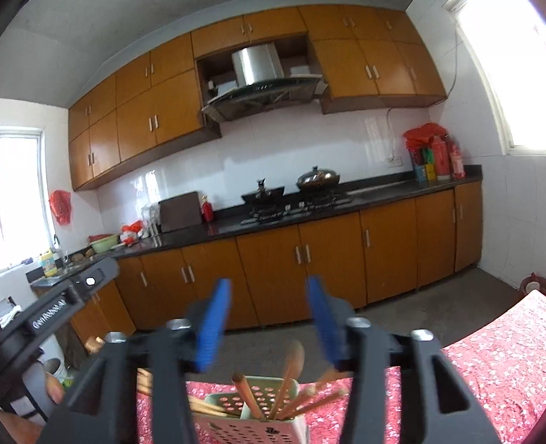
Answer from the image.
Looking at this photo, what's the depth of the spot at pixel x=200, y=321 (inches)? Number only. 3.5
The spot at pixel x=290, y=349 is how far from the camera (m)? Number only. 1.195
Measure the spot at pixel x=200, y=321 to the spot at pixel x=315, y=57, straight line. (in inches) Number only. 71.8
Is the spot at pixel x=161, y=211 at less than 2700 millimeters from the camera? Yes
